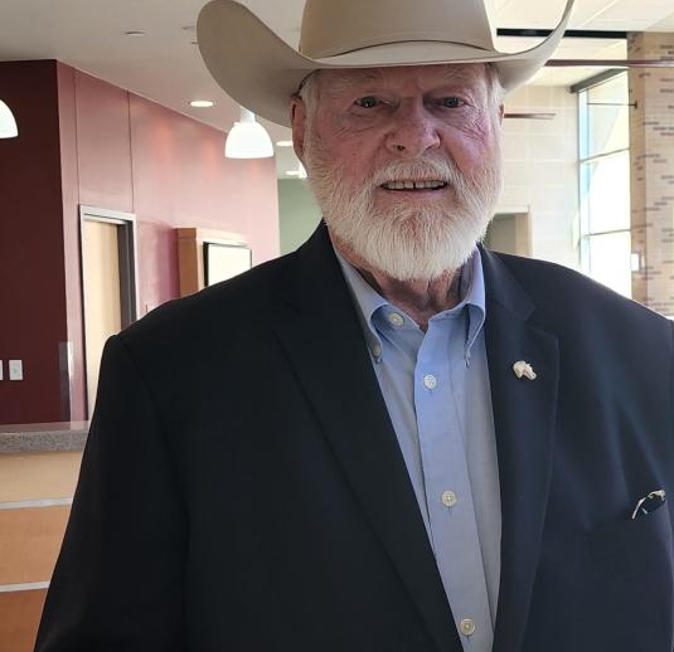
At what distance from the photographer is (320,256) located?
1.49m

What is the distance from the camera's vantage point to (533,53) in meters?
1.62

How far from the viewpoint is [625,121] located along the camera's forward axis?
61.2 feet

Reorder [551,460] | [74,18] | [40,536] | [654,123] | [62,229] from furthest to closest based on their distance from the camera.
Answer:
[654,123], [62,229], [74,18], [40,536], [551,460]

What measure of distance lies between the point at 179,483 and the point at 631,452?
546 millimetres

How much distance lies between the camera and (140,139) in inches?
373

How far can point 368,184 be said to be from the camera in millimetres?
1452

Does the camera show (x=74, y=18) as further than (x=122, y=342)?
Yes

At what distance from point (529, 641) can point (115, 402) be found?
541 mm

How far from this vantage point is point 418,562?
4.06 feet

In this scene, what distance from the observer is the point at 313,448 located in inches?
51.8

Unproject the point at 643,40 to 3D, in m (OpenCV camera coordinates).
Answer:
(4.33, -4.03, 16.40)

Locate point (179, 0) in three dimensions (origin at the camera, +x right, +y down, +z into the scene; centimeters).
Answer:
(-83, -173, 624)

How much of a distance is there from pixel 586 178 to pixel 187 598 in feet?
63.1

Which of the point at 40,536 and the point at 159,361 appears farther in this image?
the point at 40,536

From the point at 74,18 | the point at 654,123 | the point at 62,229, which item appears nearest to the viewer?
the point at 74,18

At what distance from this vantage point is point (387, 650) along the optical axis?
125 cm

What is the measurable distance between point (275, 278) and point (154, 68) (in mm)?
7194

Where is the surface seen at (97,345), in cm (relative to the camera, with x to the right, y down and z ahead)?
(-178, 15, 877)

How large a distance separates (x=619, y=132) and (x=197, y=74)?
1167 centimetres

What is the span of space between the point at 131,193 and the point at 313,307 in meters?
8.09

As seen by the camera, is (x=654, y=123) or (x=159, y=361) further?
(x=654, y=123)

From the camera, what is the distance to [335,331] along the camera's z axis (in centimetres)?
139
